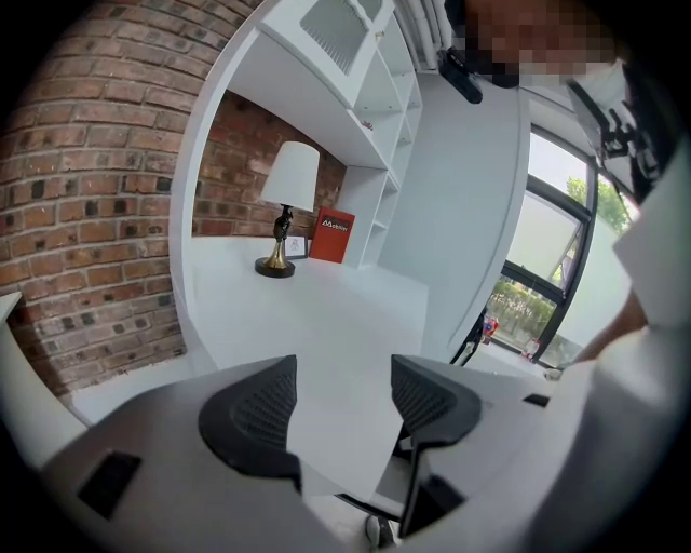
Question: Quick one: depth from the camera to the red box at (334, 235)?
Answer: 78.4 centimetres

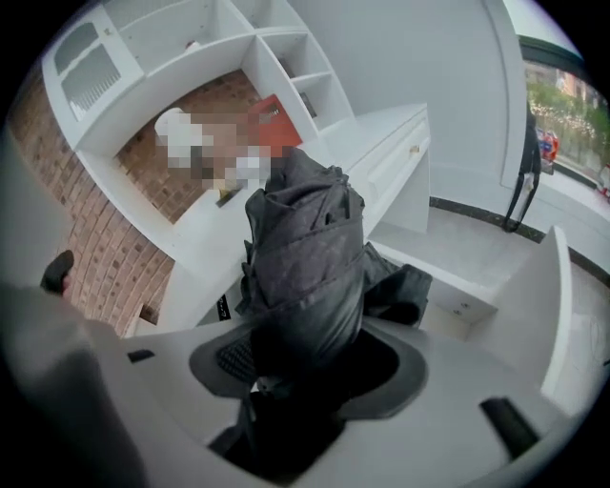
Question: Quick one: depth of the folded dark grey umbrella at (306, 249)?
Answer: 7.9 centimetres

